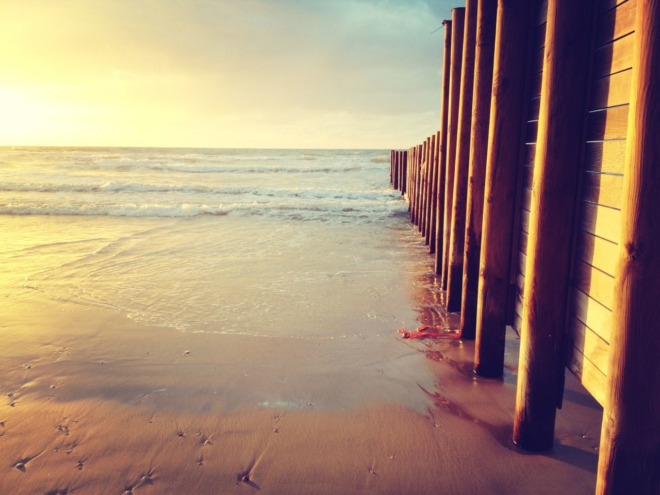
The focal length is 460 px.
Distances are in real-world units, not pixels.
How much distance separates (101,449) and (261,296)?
303 cm

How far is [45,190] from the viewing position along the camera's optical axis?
19.3 meters

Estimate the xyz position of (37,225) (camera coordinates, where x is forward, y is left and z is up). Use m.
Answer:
(11.16, 7.12, 0.55)

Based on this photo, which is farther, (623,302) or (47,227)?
(47,227)

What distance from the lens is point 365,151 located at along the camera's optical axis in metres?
68.7

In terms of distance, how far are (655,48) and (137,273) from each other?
656cm

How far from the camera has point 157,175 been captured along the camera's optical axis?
28.0m

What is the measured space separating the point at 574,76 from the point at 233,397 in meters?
3.00

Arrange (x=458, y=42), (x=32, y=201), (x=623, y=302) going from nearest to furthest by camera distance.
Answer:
1. (x=623, y=302)
2. (x=458, y=42)
3. (x=32, y=201)

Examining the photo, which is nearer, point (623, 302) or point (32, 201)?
point (623, 302)

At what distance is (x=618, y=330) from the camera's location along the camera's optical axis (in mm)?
1811

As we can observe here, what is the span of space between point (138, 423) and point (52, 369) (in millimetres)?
1324

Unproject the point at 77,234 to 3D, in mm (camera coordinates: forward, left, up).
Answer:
(9898, 5457, 284)

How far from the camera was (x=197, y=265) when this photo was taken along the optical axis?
23.5 feet

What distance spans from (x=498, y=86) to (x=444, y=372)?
227cm

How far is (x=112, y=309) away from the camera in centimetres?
531

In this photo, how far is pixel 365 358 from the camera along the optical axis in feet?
13.5

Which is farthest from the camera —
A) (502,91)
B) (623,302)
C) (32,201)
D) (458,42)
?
(32,201)

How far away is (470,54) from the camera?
4.11 metres

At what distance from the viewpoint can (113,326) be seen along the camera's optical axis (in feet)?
15.8

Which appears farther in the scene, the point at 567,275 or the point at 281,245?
the point at 281,245

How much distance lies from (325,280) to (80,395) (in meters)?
3.59

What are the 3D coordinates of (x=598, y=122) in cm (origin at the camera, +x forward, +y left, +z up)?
(226, -132, 61)
